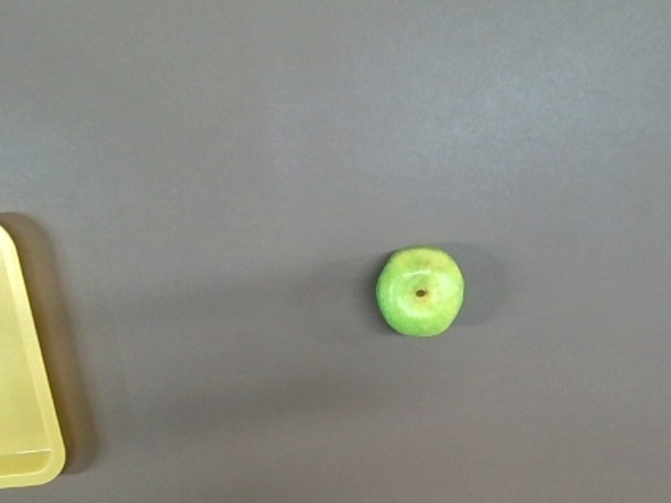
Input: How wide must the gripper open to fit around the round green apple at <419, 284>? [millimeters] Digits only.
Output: 73
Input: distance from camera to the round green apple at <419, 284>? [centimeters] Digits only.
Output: 51.2
